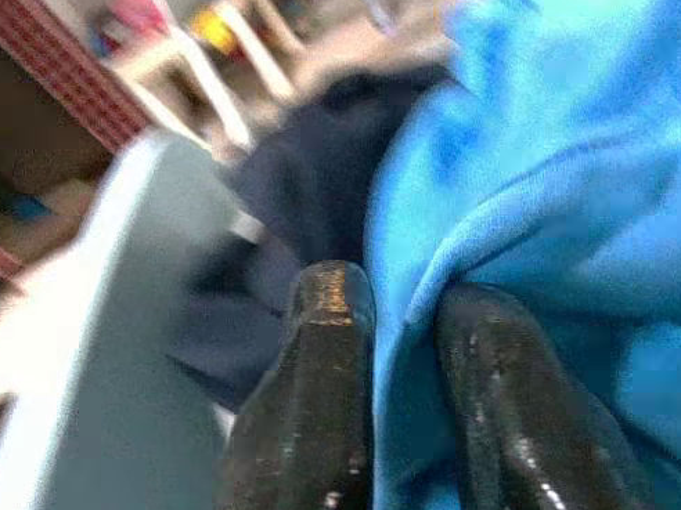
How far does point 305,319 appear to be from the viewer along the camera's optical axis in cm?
7.6

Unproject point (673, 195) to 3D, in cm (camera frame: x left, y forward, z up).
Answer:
(-5.4, 8.7, 1.0)

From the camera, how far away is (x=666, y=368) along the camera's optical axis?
0.087 metres

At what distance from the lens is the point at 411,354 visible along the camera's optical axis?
88 millimetres

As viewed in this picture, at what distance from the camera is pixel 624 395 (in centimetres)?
9.0

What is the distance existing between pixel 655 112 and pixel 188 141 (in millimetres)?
365

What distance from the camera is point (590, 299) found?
0.091 meters

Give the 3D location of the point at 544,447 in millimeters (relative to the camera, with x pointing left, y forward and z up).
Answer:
(-21, 57, -20)

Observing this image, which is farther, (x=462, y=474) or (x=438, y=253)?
(x=438, y=253)

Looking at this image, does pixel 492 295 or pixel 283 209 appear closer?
pixel 492 295

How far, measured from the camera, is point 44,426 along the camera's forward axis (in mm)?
224

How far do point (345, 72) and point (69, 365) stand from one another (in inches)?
6.71

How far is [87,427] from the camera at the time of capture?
0.236 metres

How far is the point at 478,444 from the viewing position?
6.4 centimetres

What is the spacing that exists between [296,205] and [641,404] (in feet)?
0.378

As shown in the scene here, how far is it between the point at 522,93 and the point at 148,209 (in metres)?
0.269

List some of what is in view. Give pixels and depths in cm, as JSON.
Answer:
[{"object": "blue cloth", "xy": [615, 206], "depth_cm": 8.9}]

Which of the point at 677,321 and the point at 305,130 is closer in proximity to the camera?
the point at 677,321
